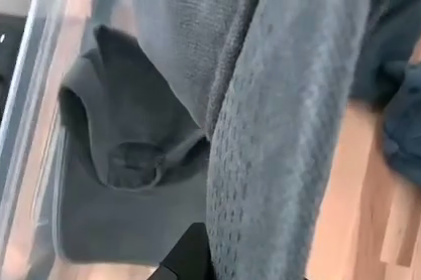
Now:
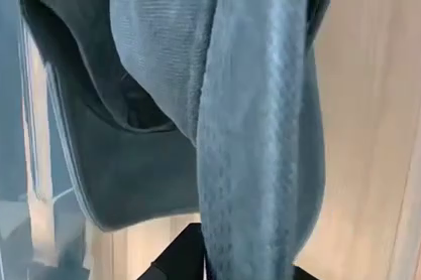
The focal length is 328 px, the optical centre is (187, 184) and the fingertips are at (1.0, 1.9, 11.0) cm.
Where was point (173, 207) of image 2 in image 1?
[137, 256]
